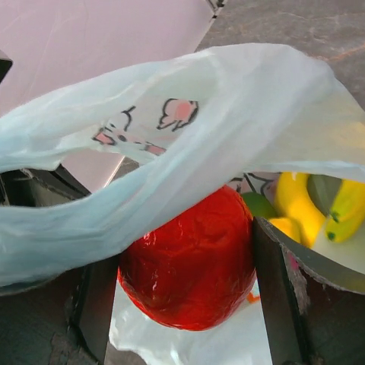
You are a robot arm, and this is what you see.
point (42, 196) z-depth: 223 millimeters
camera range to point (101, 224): 84 millimeters
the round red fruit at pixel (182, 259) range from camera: 119 millimeters
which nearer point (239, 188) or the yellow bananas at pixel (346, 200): the yellow bananas at pixel (346, 200)
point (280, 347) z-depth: 100 millimeters
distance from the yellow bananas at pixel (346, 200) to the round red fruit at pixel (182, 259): 184 millimeters
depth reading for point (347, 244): 269 millimeters
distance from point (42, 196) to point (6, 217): 162 millimeters
